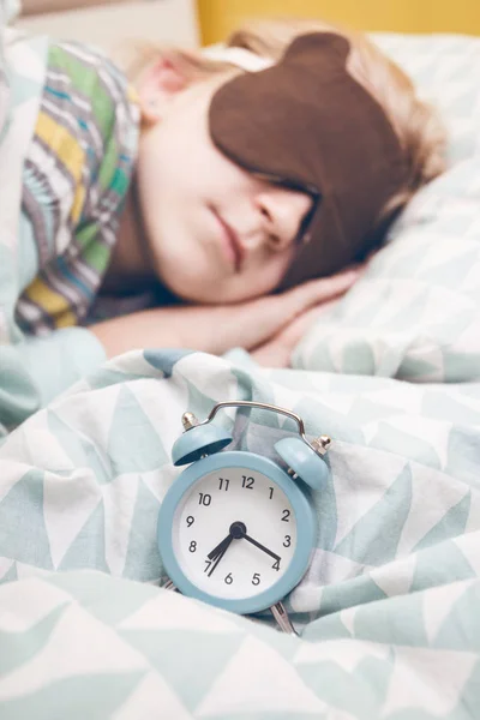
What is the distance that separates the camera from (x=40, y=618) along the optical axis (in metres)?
0.35

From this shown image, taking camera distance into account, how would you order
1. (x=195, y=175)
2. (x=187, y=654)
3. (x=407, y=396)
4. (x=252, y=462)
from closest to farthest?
(x=187, y=654)
(x=252, y=462)
(x=407, y=396)
(x=195, y=175)

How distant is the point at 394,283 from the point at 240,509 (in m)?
0.43

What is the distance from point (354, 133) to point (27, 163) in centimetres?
42

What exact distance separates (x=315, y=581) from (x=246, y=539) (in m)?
0.06

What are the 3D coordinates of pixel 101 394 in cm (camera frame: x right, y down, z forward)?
(-12, 3, 52)

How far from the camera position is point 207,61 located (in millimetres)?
974

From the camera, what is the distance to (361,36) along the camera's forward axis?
1.05 m

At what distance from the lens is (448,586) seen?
1.25ft

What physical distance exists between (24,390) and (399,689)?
1.36ft

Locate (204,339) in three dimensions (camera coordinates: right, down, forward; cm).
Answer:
(-5, -3, 87)

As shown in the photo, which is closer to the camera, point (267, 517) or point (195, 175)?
point (267, 517)

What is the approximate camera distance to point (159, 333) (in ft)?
2.80

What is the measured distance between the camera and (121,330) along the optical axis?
84 centimetres

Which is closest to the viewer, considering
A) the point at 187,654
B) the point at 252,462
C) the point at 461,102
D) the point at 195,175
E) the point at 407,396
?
the point at 187,654

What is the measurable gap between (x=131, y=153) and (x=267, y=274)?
0.80 ft

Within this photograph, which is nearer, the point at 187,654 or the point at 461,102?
the point at 187,654

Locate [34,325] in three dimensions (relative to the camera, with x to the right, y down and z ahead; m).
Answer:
(-0.26, -0.04, 0.80)

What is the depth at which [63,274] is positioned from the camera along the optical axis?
83cm

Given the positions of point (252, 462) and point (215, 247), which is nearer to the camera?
point (252, 462)

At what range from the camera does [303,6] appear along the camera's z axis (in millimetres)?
1536

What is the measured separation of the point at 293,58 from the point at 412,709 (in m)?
0.81

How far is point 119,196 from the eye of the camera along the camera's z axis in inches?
32.4
